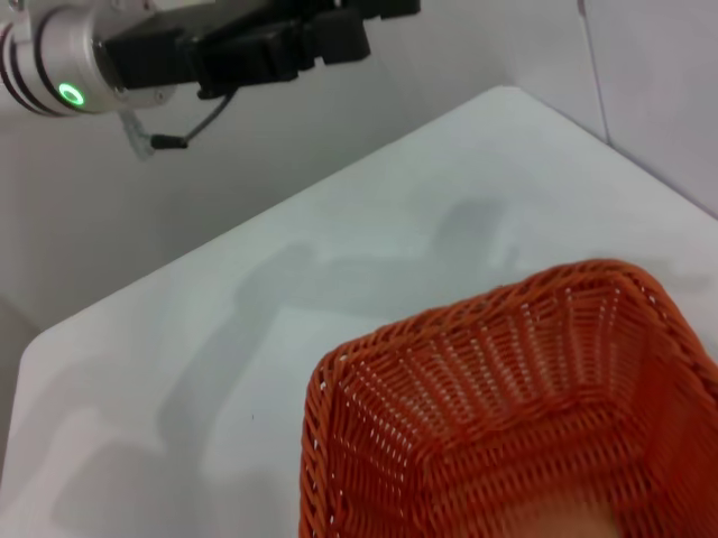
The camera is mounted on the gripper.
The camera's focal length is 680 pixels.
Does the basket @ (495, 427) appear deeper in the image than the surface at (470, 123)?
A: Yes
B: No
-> B
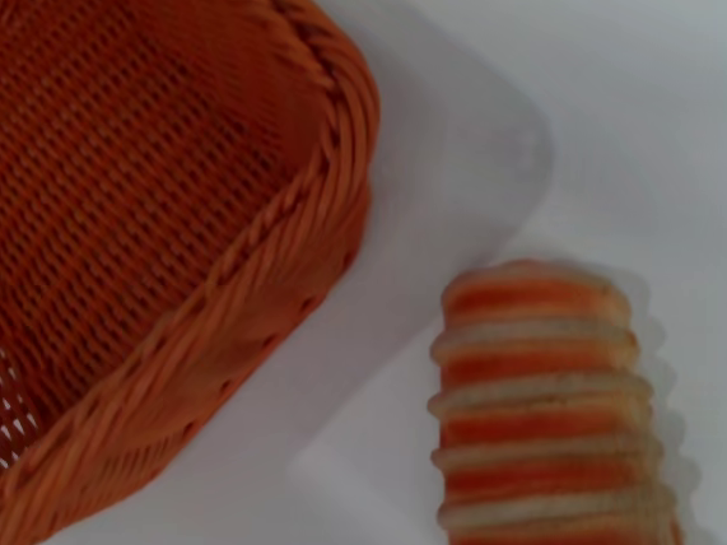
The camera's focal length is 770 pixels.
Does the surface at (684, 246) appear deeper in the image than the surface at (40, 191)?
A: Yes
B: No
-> B
